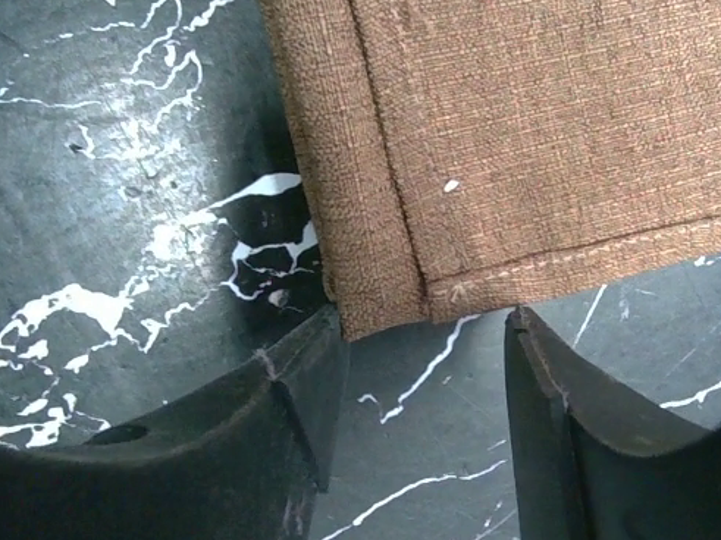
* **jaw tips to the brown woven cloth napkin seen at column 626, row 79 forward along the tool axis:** 4.4 centimeters
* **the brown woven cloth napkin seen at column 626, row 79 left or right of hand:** Right
